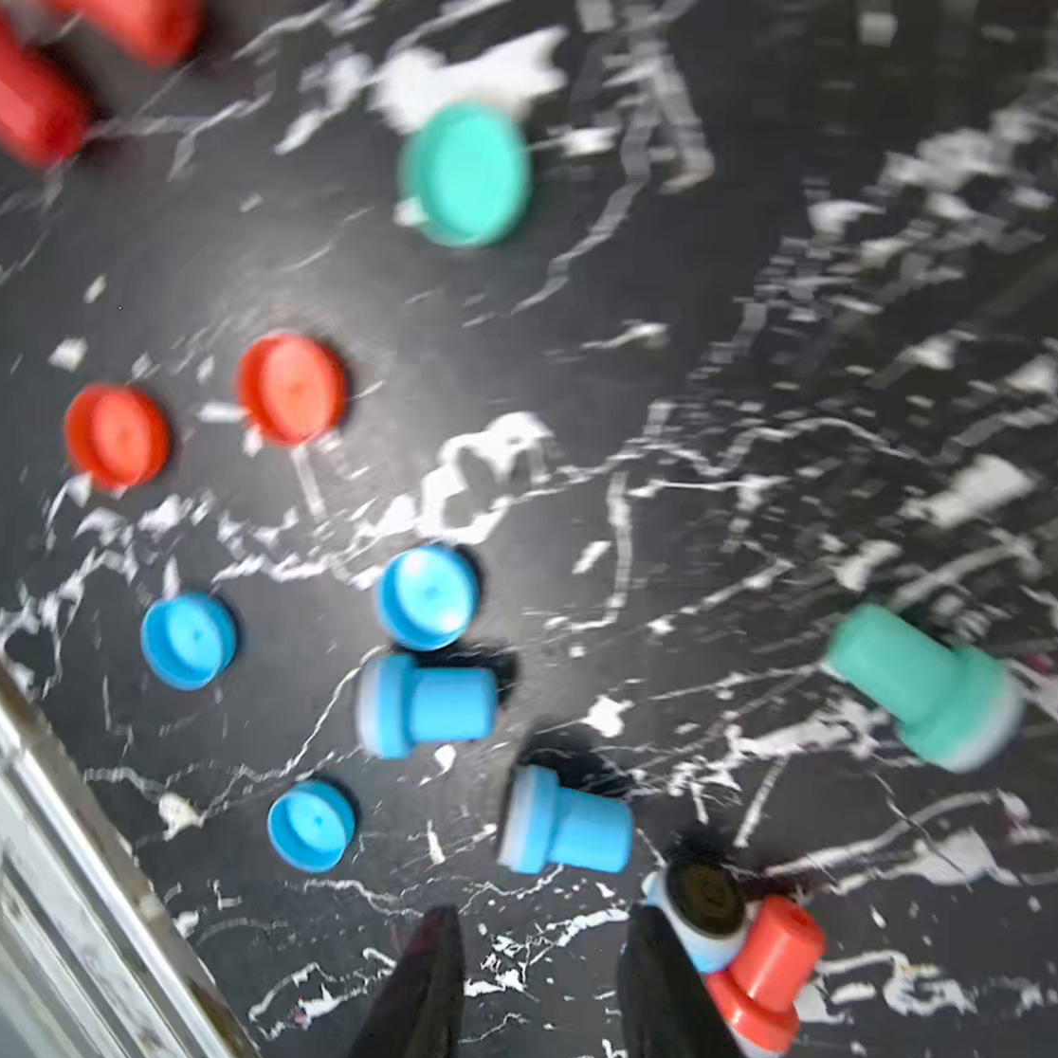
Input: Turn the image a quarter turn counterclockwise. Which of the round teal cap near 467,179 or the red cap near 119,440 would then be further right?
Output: the red cap
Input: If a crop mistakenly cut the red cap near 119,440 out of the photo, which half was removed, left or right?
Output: left
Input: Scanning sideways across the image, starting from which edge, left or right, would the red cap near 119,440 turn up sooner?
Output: left
